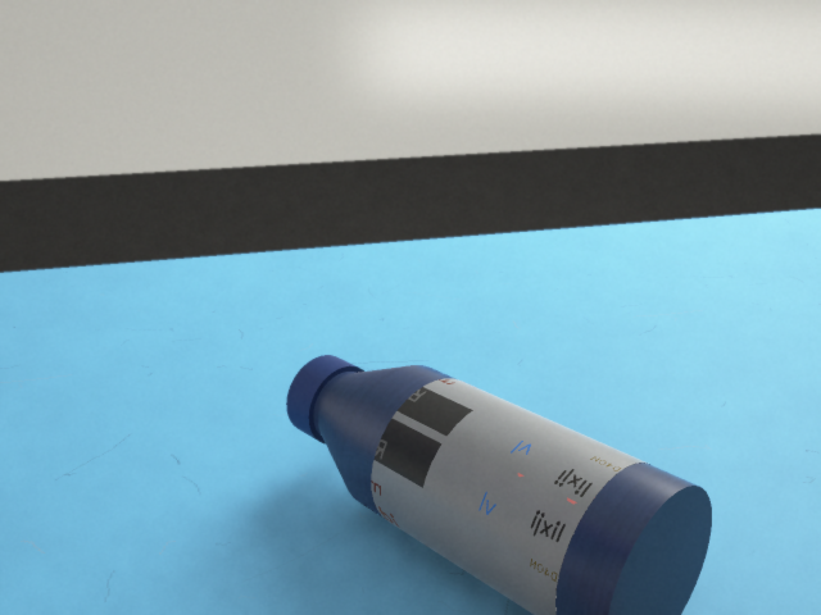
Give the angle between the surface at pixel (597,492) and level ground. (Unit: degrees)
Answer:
23
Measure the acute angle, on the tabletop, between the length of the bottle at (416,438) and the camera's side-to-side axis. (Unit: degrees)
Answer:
46
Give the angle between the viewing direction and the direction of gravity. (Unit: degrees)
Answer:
68
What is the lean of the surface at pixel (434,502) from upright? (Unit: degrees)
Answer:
13
